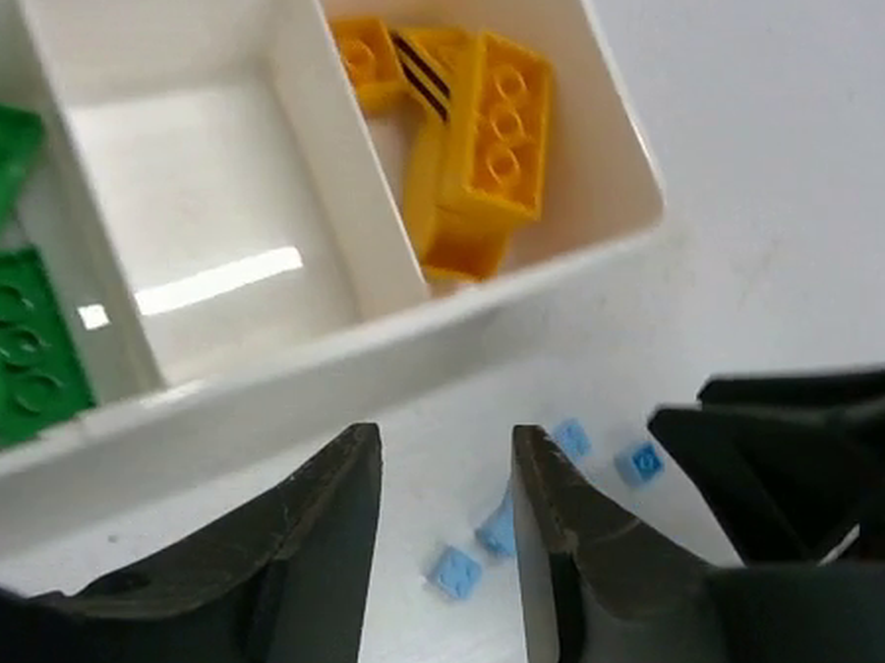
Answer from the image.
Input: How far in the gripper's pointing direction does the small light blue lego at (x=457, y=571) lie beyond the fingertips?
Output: 4.5 cm
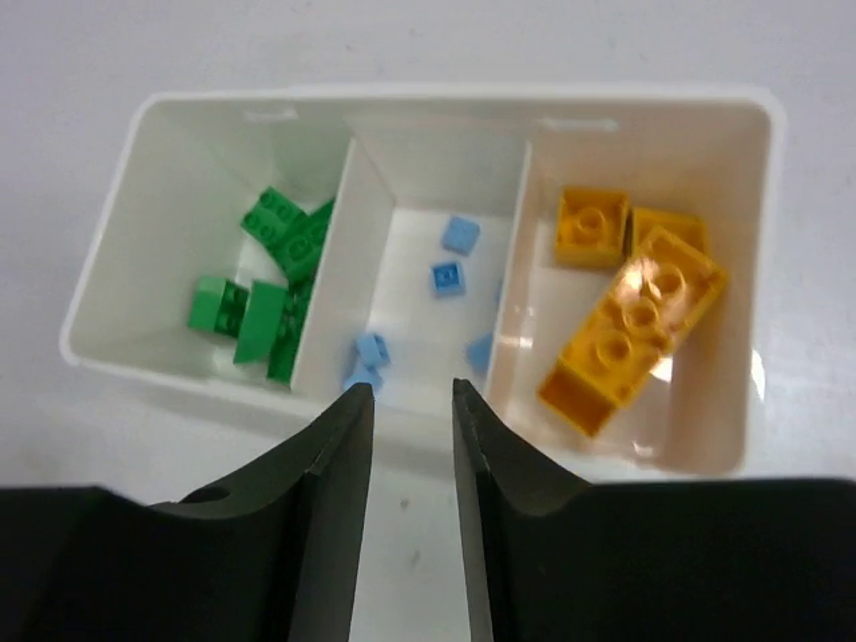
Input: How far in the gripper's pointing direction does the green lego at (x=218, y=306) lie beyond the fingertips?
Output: 11.7 cm
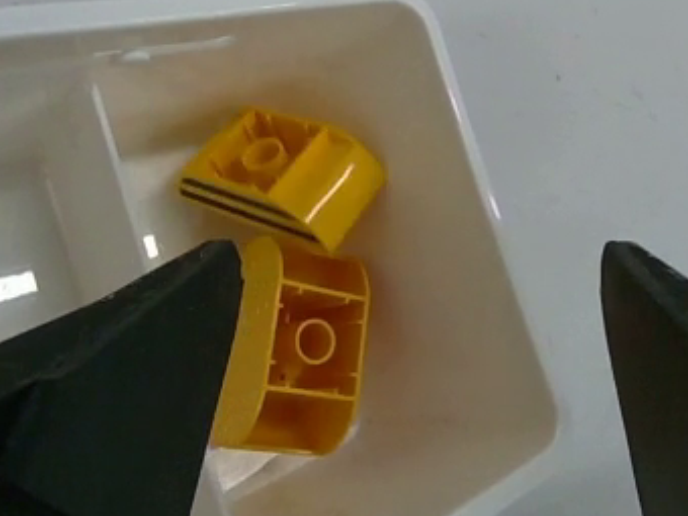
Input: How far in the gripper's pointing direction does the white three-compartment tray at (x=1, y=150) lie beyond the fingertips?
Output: 5.9 cm
